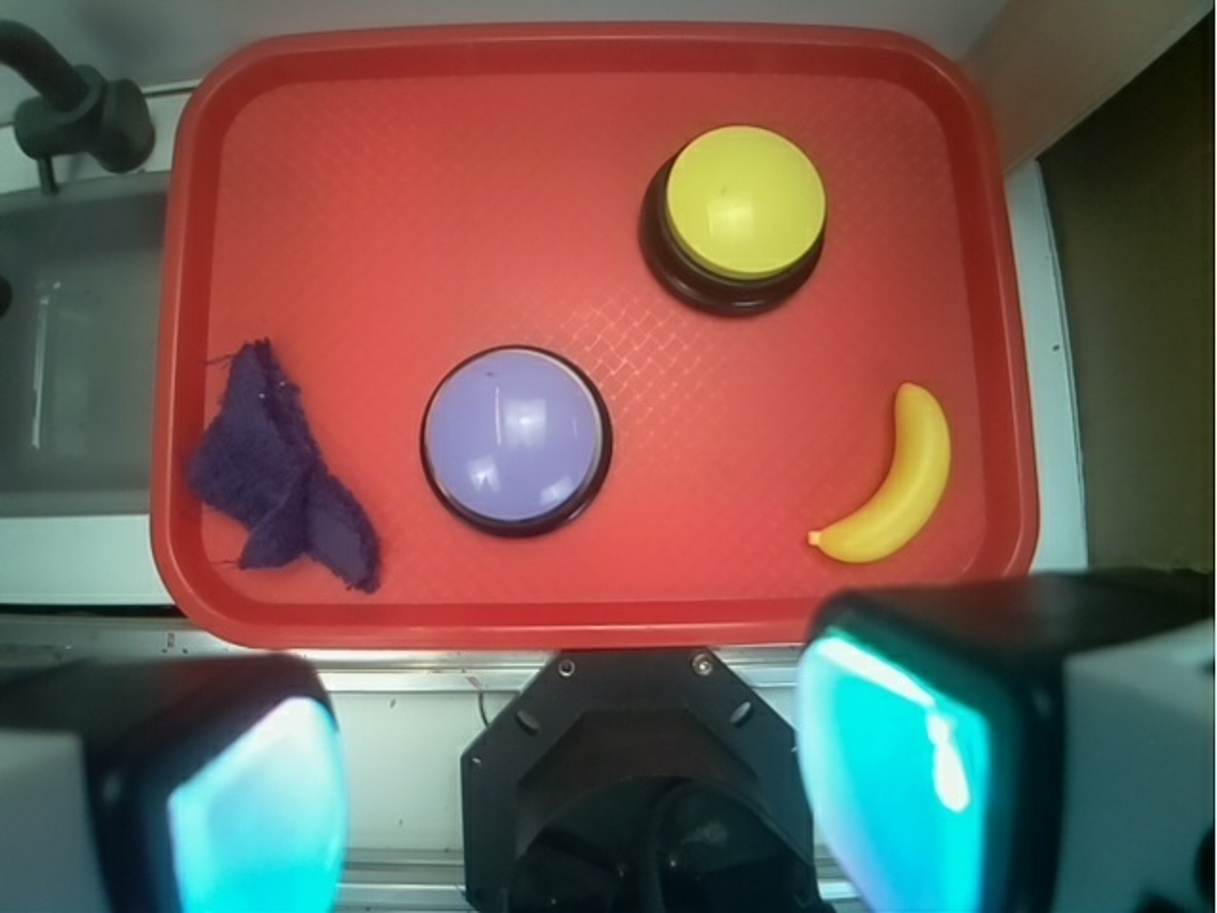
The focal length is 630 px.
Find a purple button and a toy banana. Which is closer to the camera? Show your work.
Purple button: pixel (514, 432), depth ≈ 26.1 cm
Toy banana: pixel (892, 480), depth ≈ 28.8 cm
Comparison: 26.1 < 28.8
Answer: purple button
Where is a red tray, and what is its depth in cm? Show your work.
Pixel: (383, 172)
Edges: (160, 337), (1020, 337)
Size in pixels = 1020 - 160 = 860 px
Physical size ≈ 40.9 cm
Depth = focal length · physical size / size in pixels = 630 · 40.9 / 860 = 30.0 cm
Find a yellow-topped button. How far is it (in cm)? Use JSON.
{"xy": [742, 204], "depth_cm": 26.8}
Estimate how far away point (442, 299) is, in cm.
30.0
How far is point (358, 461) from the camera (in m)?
0.294
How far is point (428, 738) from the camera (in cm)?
28.6
